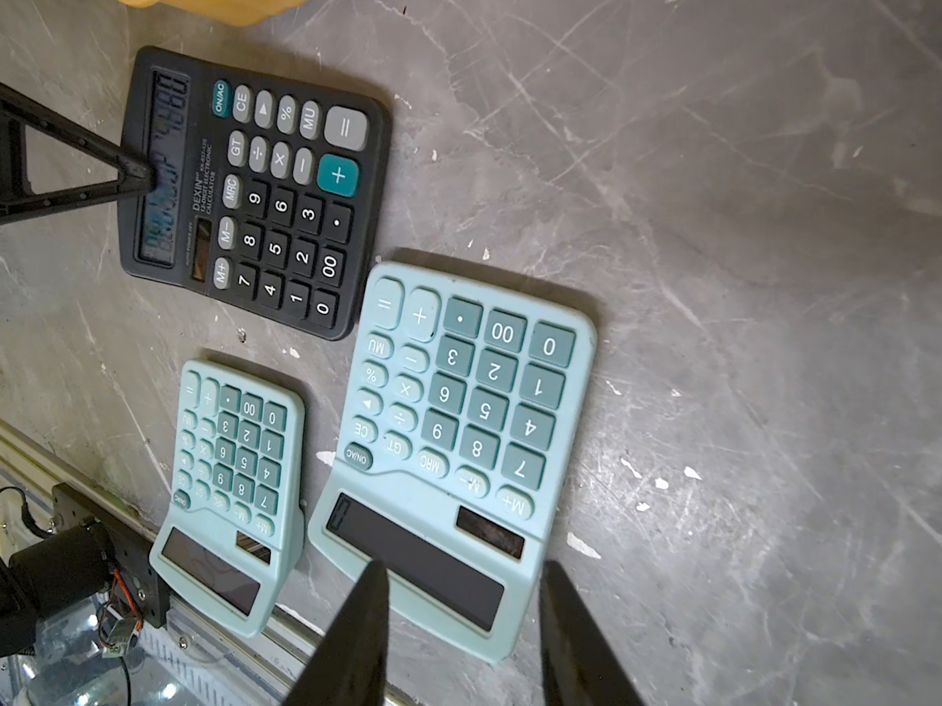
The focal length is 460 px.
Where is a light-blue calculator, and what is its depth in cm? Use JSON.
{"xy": [471, 367], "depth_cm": 21.4}
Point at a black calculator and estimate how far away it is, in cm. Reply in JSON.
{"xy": [253, 225], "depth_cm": 26.6}
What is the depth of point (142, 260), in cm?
30.0
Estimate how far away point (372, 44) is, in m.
0.238
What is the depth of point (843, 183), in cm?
15.5
